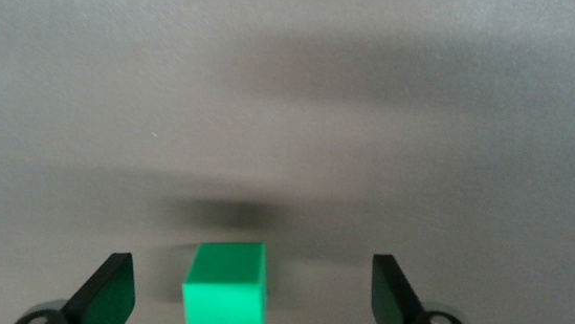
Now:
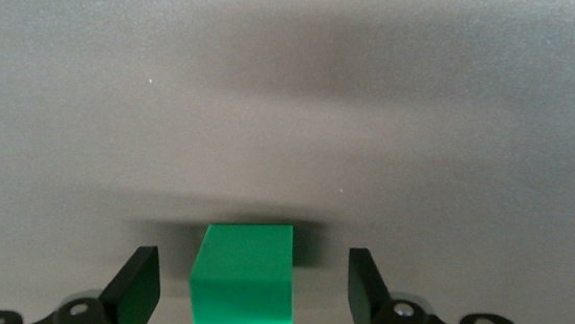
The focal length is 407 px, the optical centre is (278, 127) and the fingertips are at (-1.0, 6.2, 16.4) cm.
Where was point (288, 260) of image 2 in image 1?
[260, 274]
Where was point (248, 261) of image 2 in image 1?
[229, 274]
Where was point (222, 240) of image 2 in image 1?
[210, 257]
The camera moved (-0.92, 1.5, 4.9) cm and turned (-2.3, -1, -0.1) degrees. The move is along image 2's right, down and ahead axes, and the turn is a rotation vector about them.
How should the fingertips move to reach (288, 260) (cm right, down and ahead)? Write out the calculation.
Match in image 1: (260, 274)
Lens distortion: small
Corrected for the turn = (260, 274) rotated by (2.3, 1, 0.1) degrees = (267, 256)
Parallax in x = 267 - 288 = -21 px
Pixels from centre = 267 - 278 = -11 px
Depth = (focal length * move right - pixels from centre * move ahead) / parallax = (407 * (-0.92) - (-11) * 4.9) / (-21) = (-374.44 - (-53.9)) / (-21) = -320.54 / (-21) = 15.3 cm
Right of the camera = (x - centre x) * depth / focal length = (288 - 278) * 15.3 / 407 = 0.4 cm
Down from the camera = (y - centre y) * depth / focal length = (260 - 127) * 15.3 / 407 = 5.0 cm
From the fingertips = (right, down, depth) - fingertips = (0.4, 5.0, 15.3) - (-1.0, 6.2, 16.4) = (1.4, -1.2, -1.1) cm
Is that point where the fingertips would close? maybe
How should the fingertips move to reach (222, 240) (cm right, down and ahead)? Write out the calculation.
Match in image 1: (210, 257)
Lens distortion: small
Corrected for the turn = (210, 257) rotated by (2.3, 1, 0.1) degrees = (218, 239)
Parallax in x = 218 - 222 = -4 px, too small to triangulate
Depth ≈ 15.7 cm
Right of the camera = (x - centre x) * depth / focal length = (222 - 278) * 15.7 / 407 = -2.2 cm
Down from the camera = (y - centre y) * depth / focal length = (240 - 127) * 15.7 / 407 = 4.4 cm
From the fingertips = (right, down, depth) - fingertips = (-2.2, 4.4, 15.7) - (-1.0, 6.2, 16.4) = (-1.2, -1.8, -0.7) cm
Is that point where the fingertips would close? no
